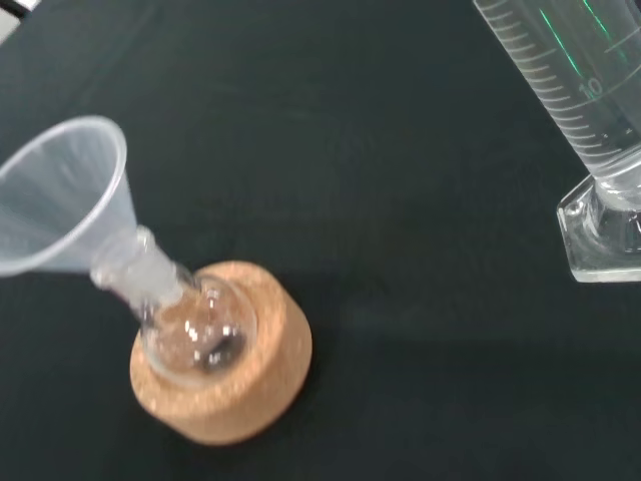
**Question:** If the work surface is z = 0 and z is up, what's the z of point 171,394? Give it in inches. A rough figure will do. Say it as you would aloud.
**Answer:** one inch

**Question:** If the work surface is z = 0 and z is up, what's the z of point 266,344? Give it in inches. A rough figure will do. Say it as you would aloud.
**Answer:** one inch

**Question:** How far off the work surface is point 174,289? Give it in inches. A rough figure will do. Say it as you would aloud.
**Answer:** three inches

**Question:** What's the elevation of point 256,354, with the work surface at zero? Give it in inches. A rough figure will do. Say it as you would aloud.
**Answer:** one inch

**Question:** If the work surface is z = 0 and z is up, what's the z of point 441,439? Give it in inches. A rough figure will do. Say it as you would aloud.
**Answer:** zero inches

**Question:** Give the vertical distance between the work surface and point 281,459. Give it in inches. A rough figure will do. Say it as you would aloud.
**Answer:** zero inches

